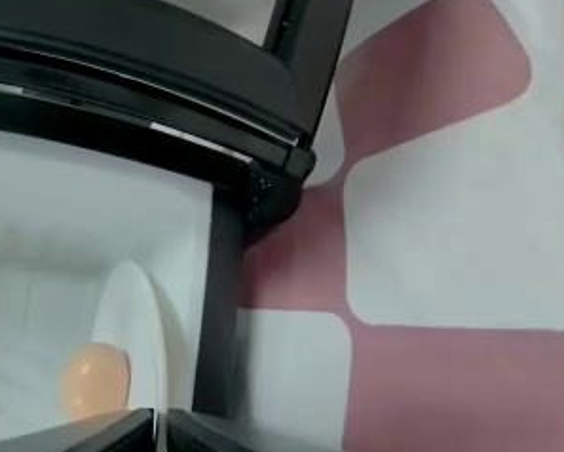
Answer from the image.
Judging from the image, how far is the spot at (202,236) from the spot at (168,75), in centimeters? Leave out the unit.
7.5

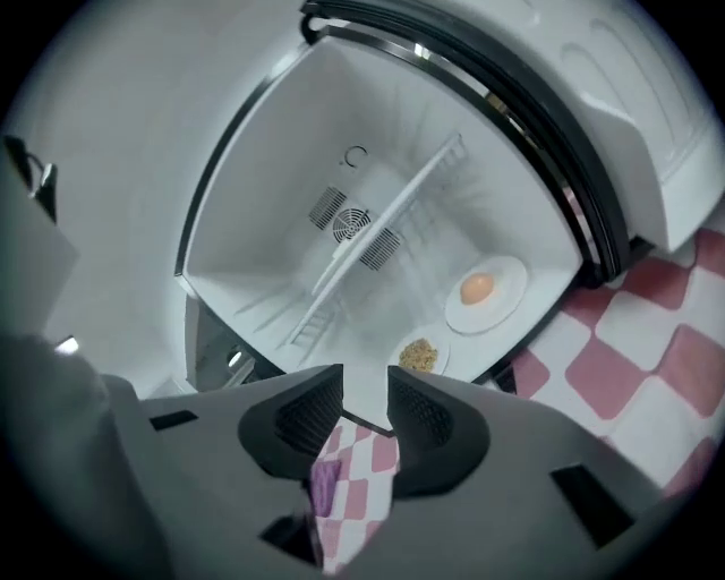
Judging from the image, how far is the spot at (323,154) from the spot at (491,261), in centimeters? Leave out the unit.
37.4

